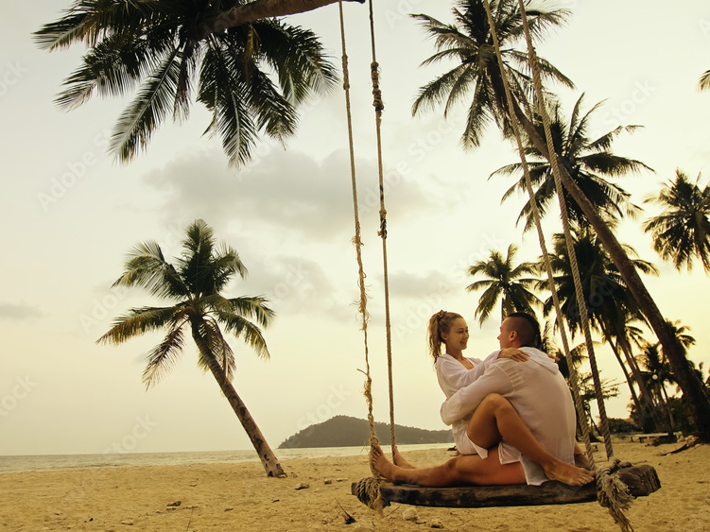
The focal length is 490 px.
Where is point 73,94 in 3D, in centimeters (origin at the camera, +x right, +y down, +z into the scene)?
(-425, -259, 720)

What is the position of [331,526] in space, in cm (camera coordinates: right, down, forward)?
(-25, 271, 504)

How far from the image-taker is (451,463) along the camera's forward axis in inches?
106

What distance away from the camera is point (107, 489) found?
10.2 meters

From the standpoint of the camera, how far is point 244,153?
8.70m

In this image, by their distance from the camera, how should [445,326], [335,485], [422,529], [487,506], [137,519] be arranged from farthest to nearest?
[335,485], [137,519], [422,529], [445,326], [487,506]

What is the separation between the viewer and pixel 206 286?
13.6 meters

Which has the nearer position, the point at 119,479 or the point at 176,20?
the point at 176,20

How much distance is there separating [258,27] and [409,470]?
7.83m

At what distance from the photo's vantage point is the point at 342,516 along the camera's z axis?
18.3ft

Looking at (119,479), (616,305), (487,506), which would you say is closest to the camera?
(487,506)

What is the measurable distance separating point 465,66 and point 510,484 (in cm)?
1322

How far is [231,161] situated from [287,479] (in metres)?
7.58

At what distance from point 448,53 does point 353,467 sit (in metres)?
13.1

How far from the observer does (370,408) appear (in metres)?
3.38

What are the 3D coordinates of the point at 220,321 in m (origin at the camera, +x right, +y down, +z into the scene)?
(-3.77, 1.56, 13.50)

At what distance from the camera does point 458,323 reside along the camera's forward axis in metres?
2.93

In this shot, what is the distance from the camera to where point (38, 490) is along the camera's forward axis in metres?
9.74

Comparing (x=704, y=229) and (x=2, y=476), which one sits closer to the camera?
(x=2, y=476)

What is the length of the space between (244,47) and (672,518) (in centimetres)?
856

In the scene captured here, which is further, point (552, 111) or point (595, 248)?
point (595, 248)

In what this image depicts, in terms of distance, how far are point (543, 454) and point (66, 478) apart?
14094 millimetres

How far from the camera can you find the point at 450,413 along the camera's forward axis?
260 cm
